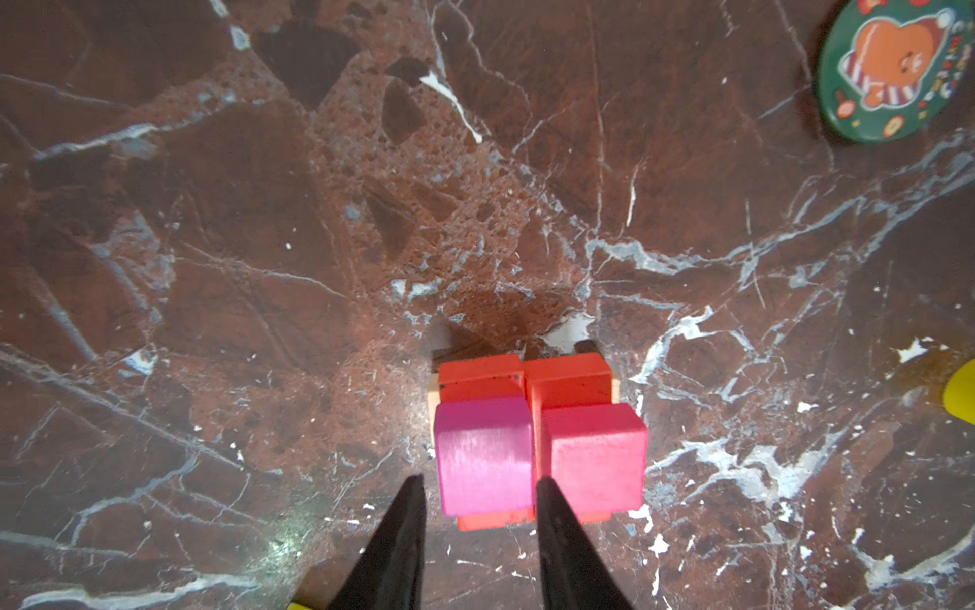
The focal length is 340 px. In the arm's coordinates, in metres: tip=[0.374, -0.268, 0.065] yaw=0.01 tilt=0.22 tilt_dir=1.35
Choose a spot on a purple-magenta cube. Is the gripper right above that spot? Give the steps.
Purple-magenta cube: pixel (482, 430)
Spot straight below the gripper: (480, 469)
Offset right in the image ≈ 0.001 m
Offset up in the image ≈ 0.012 m
Image right, in the arm's axes = (cos(yaw), sin(yaw)) = (cos(0.01), sin(0.01)) = (1.000, 0.010)
Image up, in the arm's axes = (-sin(yaw), cos(yaw)) = (-0.010, 1.000)
Move = offset right * image right + offset up * image up = 0.001 * (1.000, 0.010) + 0.012 * (-0.010, 1.000) = (0.001, 0.012) m
Target = tip + move = (0.374, -0.268) + (0.001, 0.012) = (0.375, -0.256) m
Distance to move = sqrt(0.001^2 + 0.012^2) = 0.012 m
Lined up (within 0.02 m)? 0.012 < 0.02, so yes
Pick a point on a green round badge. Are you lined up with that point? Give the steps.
Green round badge: pixel (875, 68)
Spot straight below the gripper: (480, 469)
Offset right in the image ≈ 0.134 m
Offset up in the image ≈ 0.115 m
Image right, in the arm's axes = (cos(yaw), sin(yaw)) = (cos(0.01), sin(0.01)) = (1.000, 0.010)
Image up, in the arm's axes = (-sin(yaw), cos(yaw)) = (-0.010, 1.000)
Move = offset right * image right + offset up * image up = 0.134 * (1.000, 0.010) + 0.115 * (-0.010, 1.000) = (0.133, 0.116) m
Target = tip + move = (0.374, -0.268) + (0.133, 0.116) = (0.507, -0.152) m
Distance to move = sqrt(0.133^2 + 0.116^2) = 0.176 m
Lined up (within 0.02 m)? 0.176 >= 0.02, so no
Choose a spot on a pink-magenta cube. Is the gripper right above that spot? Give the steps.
Pink-magenta cube: pixel (594, 437)
Spot straight below the gripper: (480, 469)
Offset right in the image ≈ 0.035 m
Offset up in the image ≈ 0.010 m
Image right, in the arm's axes = (cos(yaw), sin(yaw)) = (cos(0.01), sin(0.01)) = (1.000, 0.010)
Image up, in the arm's axes = (-sin(yaw), cos(yaw)) = (-0.010, 1.000)
Move = offset right * image right + offset up * image up = 0.035 * (1.000, 0.010) + 0.010 * (-0.010, 1.000) = (0.035, 0.010) m
Target = tip + move = (0.374, -0.268) + (0.035, 0.010) = (0.409, -0.258) m
Distance to move = sqrt(0.035^2 + 0.010^2) = 0.036 m
Lined up (within 0.02 m)? 0.036 >= 0.02, so no
